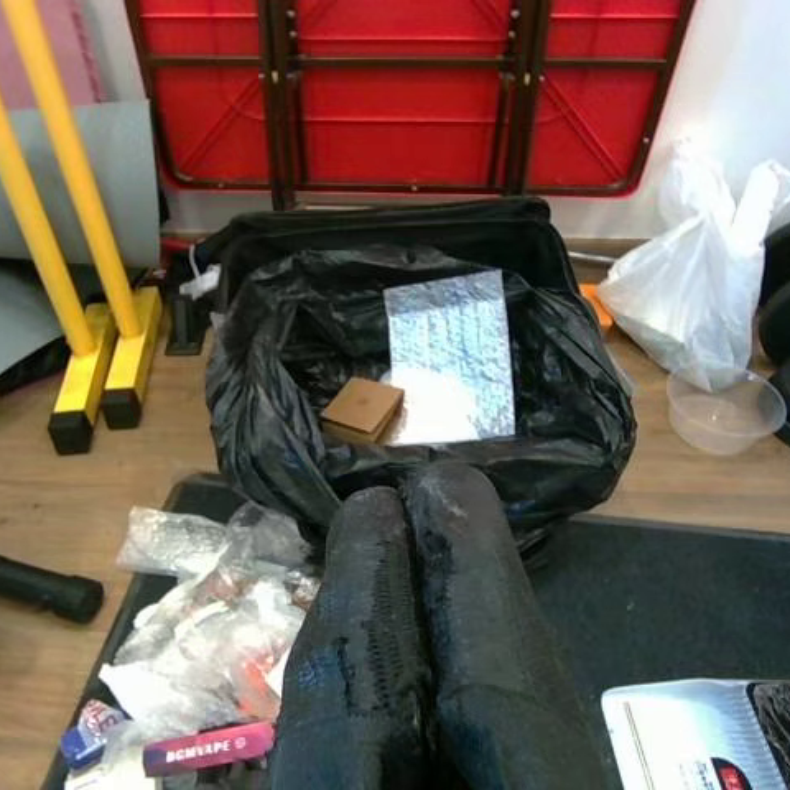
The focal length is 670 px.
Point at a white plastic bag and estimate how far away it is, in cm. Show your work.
Location: (680, 292)
Endpoints: (655, 359), (756, 167)
Size in the image = √((756 - 655)² + (359 - 167)²) = 217 px
Physical size ≈ 34.8 cm
Distance = focal length × physical size / size in the image = 670 × 34.8 / 217 = 107.4 cm
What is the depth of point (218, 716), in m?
0.692
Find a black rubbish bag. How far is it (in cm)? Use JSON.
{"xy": [303, 329], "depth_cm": 91.5}
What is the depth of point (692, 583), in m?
0.874
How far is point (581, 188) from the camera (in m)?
1.212
